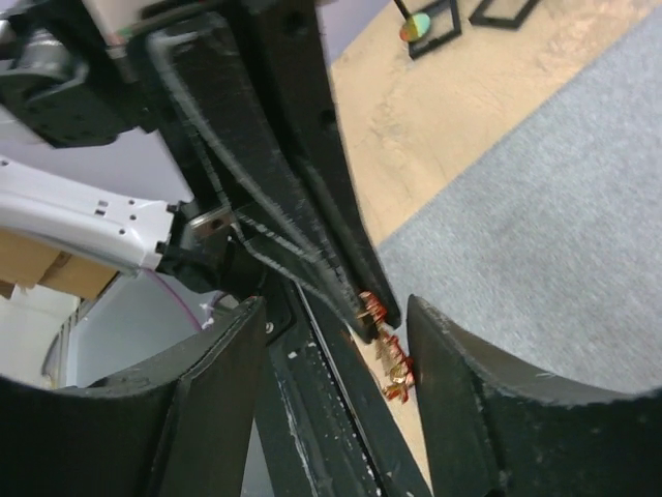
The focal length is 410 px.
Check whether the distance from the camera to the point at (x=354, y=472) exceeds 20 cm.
Yes

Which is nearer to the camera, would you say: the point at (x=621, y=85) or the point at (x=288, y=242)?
The point at (x=288, y=242)

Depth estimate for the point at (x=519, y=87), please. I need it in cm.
About 42.0 cm

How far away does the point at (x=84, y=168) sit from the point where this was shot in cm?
About 65.0 cm

